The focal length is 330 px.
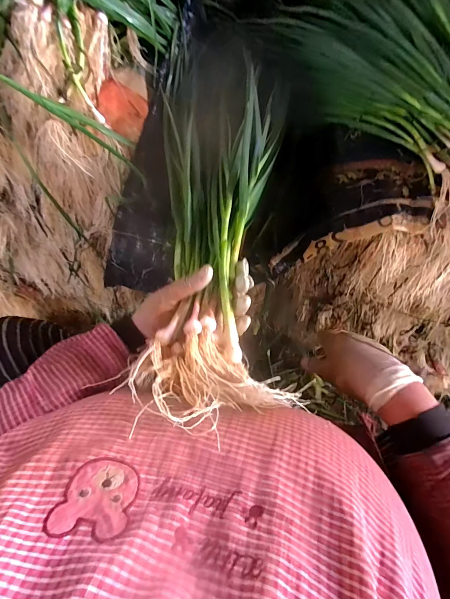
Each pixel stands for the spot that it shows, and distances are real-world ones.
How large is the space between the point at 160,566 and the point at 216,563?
3.2 centimetres

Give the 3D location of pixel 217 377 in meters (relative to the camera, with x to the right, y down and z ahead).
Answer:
(-0.007, 0.071, 0.294)

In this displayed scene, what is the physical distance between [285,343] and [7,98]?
709mm

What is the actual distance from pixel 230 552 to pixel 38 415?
19.7 cm

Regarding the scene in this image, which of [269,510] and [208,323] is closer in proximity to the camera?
[269,510]

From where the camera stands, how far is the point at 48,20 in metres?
0.394

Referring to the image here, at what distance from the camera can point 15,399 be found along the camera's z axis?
0.995ft

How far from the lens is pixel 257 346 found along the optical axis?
841 mm

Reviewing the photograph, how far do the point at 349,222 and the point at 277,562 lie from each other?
38.6 cm

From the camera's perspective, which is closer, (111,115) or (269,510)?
(269,510)

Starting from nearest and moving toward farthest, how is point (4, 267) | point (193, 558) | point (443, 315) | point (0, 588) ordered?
point (0, 588), point (193, 558), point (443, 315), point (4, 267)

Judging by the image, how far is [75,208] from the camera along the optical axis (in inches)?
22.93

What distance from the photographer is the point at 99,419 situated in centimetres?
25.8

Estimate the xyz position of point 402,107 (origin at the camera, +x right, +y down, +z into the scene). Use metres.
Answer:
(0.245, -0.266, 0.449)

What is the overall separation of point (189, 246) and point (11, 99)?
32.4cm

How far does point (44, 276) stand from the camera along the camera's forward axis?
2.445ft

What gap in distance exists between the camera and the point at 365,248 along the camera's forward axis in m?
0.466

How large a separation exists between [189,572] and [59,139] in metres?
0.488

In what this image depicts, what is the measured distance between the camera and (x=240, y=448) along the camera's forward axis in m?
0.246

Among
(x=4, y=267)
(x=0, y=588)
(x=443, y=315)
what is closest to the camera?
(x=0, y=588)

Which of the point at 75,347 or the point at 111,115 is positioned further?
the point at 111,115

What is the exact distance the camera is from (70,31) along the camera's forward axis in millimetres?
408

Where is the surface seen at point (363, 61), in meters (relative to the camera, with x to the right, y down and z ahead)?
(0.204, -0.351, 0.478)
